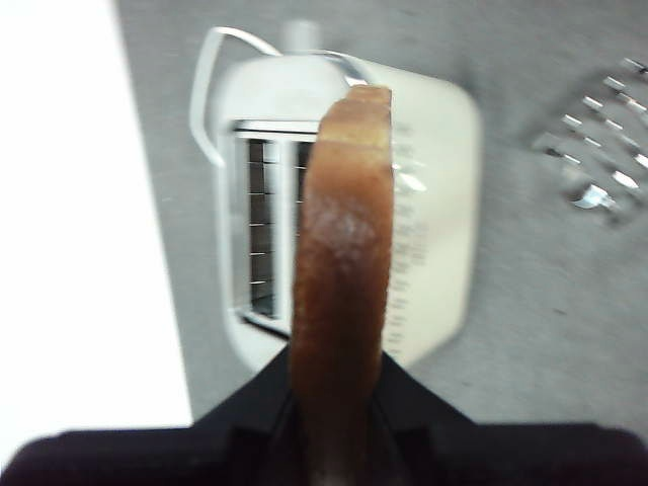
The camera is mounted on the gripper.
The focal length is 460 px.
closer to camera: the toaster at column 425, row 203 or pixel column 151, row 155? Should be the toaster at column 425, row 203.
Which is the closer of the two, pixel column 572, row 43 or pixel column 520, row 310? Pixel column 572, row 43 is closest.
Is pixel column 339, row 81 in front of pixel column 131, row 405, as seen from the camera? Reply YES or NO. YES.
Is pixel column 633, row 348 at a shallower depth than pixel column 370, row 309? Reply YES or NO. NO.
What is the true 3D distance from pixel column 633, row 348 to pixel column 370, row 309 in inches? ~14.8 inches
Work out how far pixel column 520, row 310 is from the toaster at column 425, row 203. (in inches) They're about 6.6 inches apart.
